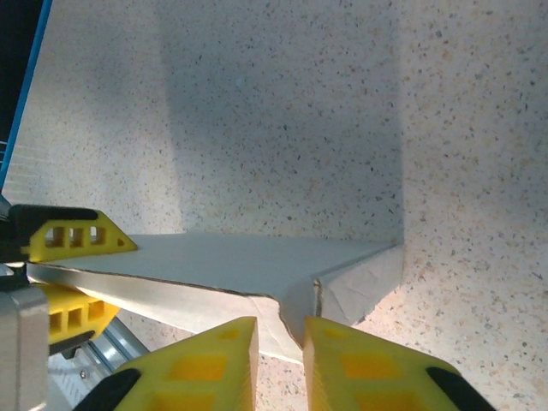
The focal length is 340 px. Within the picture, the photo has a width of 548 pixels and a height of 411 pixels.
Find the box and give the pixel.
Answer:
(232,258)

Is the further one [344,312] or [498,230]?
[498,230]

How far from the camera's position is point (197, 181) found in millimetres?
325

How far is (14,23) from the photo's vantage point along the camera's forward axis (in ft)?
1.854

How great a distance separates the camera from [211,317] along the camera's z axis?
0.115 m

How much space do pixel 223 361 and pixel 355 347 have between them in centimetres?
2.8

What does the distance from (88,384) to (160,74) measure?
14.44 inches

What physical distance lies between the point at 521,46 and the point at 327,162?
5.26 inches

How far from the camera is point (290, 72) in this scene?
0.278 m

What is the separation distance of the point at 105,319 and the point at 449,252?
20.7 cm

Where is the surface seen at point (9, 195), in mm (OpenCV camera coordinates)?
(-454, -23, 567)

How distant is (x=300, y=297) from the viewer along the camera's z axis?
10.1 cm

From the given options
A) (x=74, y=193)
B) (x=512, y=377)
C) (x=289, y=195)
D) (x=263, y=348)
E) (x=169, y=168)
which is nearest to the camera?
(x=263, y=348)

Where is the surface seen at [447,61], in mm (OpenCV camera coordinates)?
(110, -95, 213)

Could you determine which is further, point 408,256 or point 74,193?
point 74,193

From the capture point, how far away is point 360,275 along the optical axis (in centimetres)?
14.1

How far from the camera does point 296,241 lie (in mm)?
231

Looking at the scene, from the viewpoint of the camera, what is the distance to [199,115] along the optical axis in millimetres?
332
